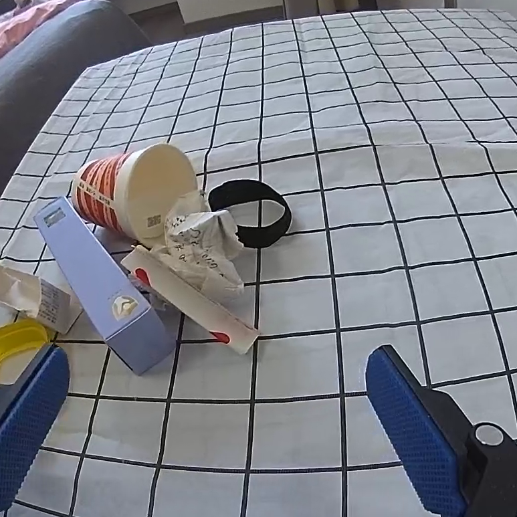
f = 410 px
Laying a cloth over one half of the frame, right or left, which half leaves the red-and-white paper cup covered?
left

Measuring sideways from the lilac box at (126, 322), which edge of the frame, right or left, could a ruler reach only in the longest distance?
right

